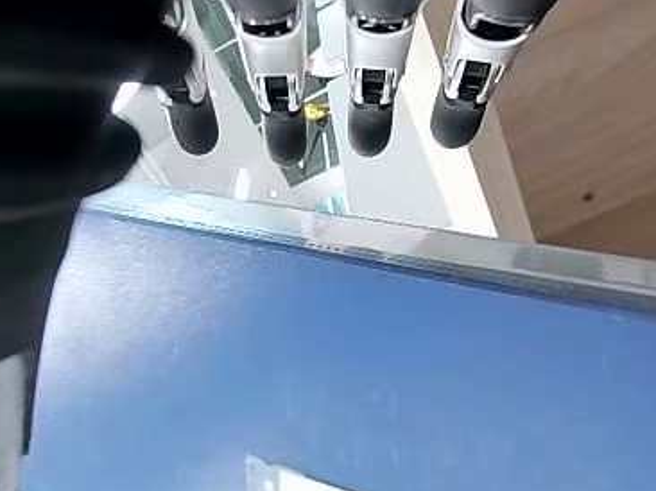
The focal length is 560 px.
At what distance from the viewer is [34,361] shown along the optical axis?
0.204 feet

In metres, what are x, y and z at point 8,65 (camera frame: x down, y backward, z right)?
(-0.014, -0.042, -0.025)

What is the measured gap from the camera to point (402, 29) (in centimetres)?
14.0

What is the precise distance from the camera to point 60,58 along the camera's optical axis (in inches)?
1.77

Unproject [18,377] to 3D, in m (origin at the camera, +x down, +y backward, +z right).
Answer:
(0.014, -0.058, -0.034)

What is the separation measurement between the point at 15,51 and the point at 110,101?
0.012m

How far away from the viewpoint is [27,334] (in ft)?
0.182

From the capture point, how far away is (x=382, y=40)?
5.66 inches

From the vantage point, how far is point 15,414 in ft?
0.197

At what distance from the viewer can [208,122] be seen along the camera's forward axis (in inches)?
6.48

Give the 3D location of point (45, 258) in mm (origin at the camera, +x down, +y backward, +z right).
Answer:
(1, -51, -27)

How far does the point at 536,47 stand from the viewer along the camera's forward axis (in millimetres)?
626

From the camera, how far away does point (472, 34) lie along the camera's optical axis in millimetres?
147
